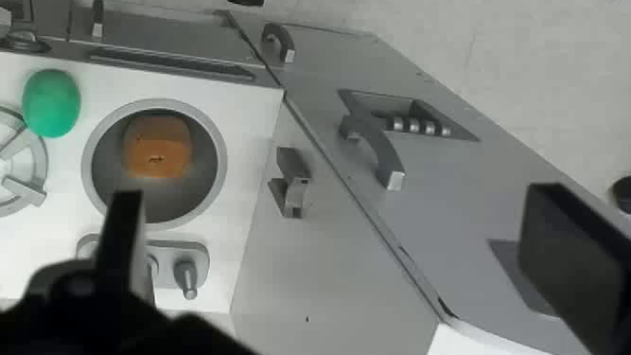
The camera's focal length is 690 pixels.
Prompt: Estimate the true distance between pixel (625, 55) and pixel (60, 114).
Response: Roughly 45.9 inches.

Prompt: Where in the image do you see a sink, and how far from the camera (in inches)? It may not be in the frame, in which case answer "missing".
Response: (219, 163), 30.1 inches

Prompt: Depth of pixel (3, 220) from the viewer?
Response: About 28.9 inches from the camera.

